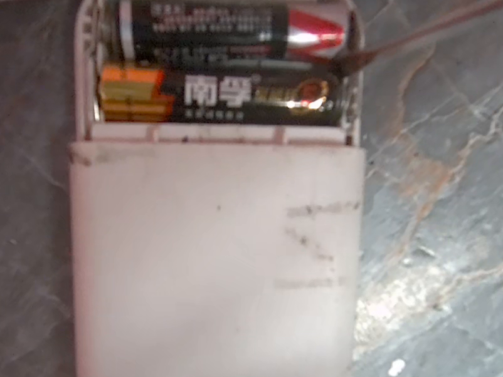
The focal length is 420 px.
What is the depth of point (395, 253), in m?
0.093
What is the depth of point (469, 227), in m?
0.093
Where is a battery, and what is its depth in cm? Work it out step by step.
Position in the image: (230, 95)
Edges: (99, 95), (341, 95)
Span in the image = 341 - 99 = 242 px
Actual span ~ 4.4 cm
Distance from the camera = focal length * actual span / span in the image = 420 * 4.4 / 242 = 7.6 cm
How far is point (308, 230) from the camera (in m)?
0.075
